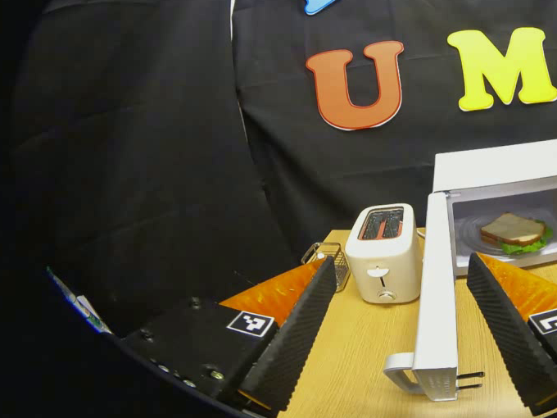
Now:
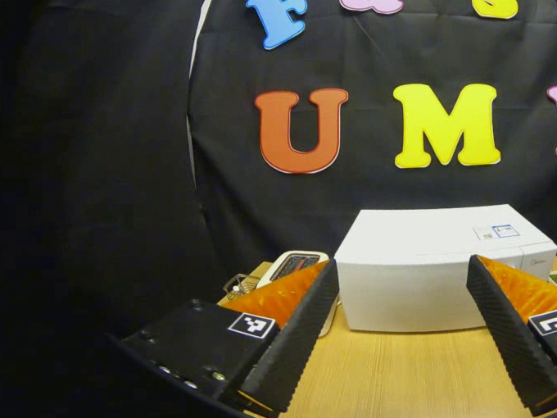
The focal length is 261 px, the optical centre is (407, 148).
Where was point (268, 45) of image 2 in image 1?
[310, 11]
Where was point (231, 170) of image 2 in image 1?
[290, 135]
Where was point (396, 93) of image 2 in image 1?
[450, 39]
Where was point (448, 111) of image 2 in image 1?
[503, 53]
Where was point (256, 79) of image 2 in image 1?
[304, 44]
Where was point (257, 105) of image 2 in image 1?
[309, 67]
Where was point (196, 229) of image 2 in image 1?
[255, 204]
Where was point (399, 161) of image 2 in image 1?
[463, 105]
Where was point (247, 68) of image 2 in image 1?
[292, 35]
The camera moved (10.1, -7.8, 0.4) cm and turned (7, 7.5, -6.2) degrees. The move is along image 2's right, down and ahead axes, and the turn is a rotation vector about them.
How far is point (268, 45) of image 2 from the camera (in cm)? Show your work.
Match in image 1: (310, 11)
Lens distortion: too large to triangulate
Estimated depth ~ 71.2 cm
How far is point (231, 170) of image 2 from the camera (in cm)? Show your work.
Match in image 1: (290, 135)
Lens distortion: too large to triangulate
Estimated depth ~ 67.4 cm
